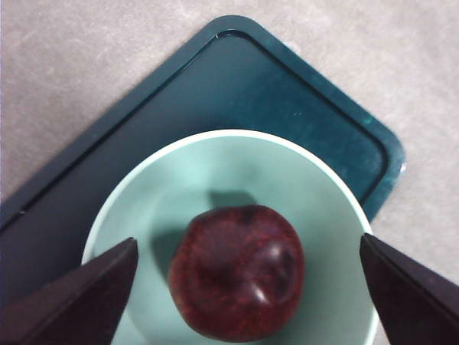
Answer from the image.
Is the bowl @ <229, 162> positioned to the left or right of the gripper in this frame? left
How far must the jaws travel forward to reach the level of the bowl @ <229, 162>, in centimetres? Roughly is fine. 6
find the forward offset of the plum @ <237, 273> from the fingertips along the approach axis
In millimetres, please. 8
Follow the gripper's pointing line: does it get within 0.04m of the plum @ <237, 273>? yep
